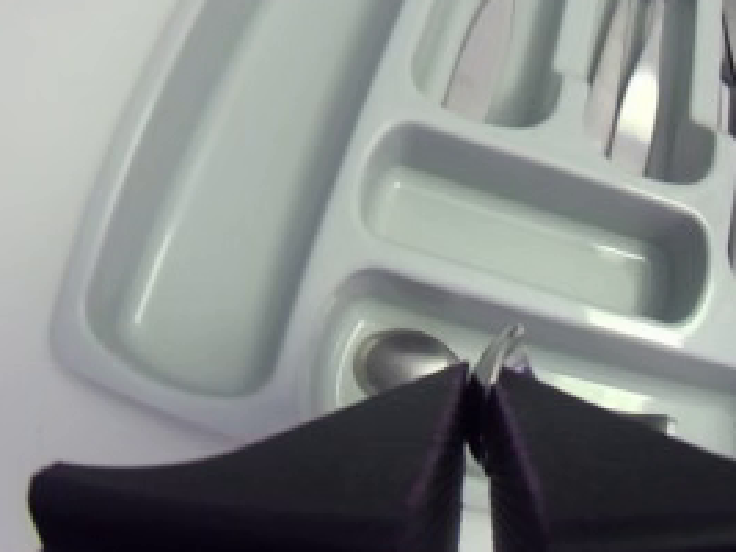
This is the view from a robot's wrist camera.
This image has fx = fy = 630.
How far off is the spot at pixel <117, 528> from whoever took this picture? 4.3cm.
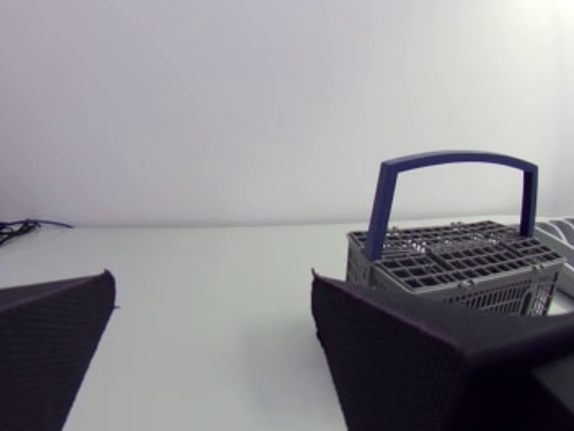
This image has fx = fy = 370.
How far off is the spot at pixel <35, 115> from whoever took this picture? 65.0cm.
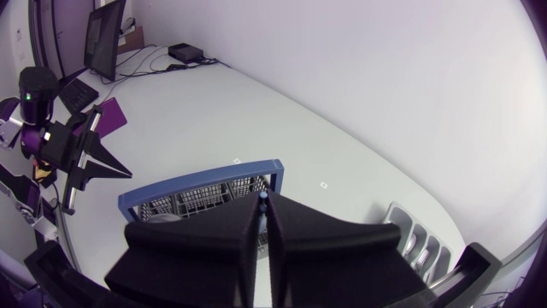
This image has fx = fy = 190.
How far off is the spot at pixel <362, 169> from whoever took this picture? 54.0cm.
